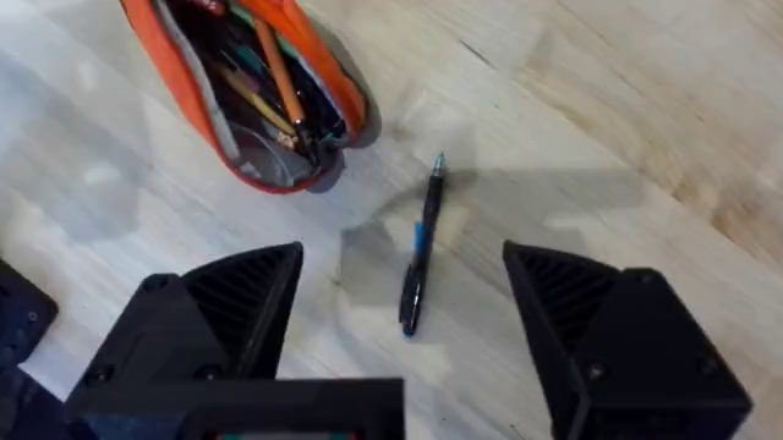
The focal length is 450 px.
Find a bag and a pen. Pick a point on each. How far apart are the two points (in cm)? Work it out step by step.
Bag: pixel (245, 99), depth: about 33.7 cm
Pen: pixel (420, 249), depth: about 34.7 cm
Offset in the image plane: about 17.5 cm
Depth offset = 34.7 - 33.7 = 1.0 cm
Distance = sqrt(offset in the image plane^2 + depth offset^2) = sqrt(17.5^2 + 1.0^2) = 17.5 cm
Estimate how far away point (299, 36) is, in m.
0.261
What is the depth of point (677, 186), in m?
0.333
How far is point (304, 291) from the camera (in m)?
0.367
